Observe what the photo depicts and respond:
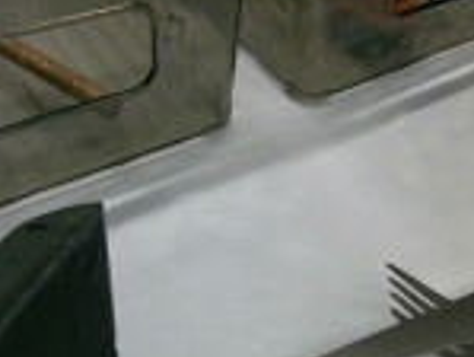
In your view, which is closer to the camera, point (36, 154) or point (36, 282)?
point (36, 282)

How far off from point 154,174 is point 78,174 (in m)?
0.025

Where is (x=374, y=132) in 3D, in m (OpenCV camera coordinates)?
(0.054, -0.018, 0.265)

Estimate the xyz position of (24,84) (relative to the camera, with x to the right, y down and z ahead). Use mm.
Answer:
(-77, -34, 264)

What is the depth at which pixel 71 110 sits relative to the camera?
0.215 m

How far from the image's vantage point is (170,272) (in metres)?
0.212

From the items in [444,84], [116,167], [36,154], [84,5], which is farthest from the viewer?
[444,84]

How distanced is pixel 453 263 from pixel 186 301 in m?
0.088

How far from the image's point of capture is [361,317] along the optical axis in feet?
0.673

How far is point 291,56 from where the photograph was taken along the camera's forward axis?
266 millimetres

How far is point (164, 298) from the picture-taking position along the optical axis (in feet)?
0.676

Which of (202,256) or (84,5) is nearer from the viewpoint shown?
(84,5)

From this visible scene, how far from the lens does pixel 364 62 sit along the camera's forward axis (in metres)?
0.273

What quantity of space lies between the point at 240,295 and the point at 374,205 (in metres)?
0.061

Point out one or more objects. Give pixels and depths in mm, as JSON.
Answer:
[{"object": "knife", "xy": [466, 317], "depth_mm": 204}]

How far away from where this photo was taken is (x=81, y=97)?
0.243 metres

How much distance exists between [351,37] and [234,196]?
3.03 inches

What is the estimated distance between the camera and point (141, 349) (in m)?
0.194
